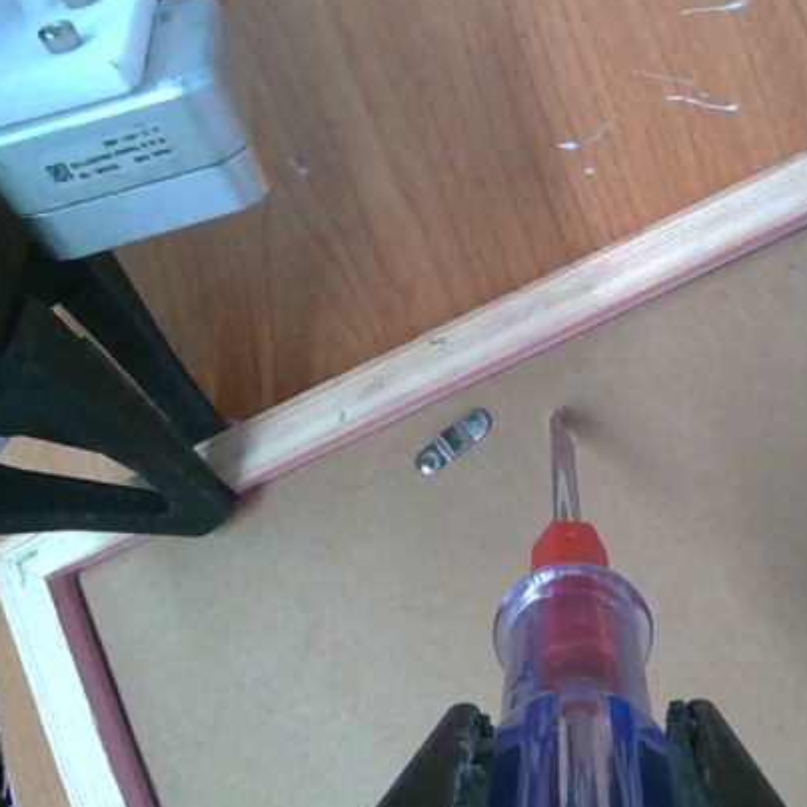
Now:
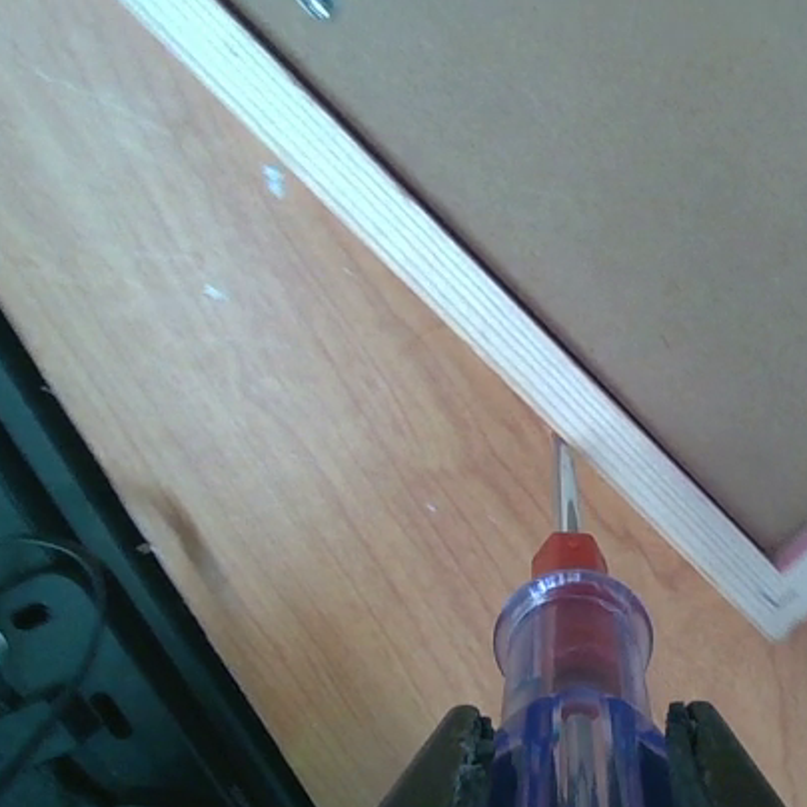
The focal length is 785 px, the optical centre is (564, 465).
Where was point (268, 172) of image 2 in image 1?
out of view
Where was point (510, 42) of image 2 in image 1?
out of view
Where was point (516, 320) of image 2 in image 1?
out of view
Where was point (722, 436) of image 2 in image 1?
out of view
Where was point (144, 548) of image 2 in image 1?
out of view
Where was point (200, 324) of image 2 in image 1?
out of view
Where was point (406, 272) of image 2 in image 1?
out of view
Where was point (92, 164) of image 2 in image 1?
out of view
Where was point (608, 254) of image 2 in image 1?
out of view
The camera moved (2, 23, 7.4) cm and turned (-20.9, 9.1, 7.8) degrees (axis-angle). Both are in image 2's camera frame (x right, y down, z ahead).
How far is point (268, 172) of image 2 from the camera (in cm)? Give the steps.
In image 1: out of view, so can't triangulate
Estimated depth ≈ 19.3 cm
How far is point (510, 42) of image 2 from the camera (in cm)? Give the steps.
In image 1: out of view, so can't triangulate
Estimated depth ≈ 18.8 cm
